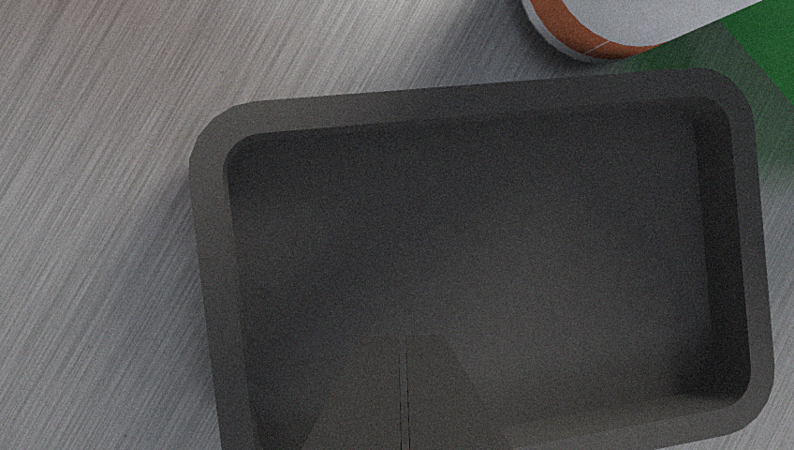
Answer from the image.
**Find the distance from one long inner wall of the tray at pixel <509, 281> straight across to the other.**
about 4 inches

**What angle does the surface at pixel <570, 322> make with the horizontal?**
about 0 deg

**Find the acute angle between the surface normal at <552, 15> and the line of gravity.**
about 90 deg

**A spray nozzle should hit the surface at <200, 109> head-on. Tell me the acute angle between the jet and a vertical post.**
about 0 deg

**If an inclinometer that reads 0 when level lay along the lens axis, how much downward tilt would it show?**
about 79 deg

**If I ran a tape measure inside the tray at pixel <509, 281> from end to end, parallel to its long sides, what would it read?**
about 6 inches

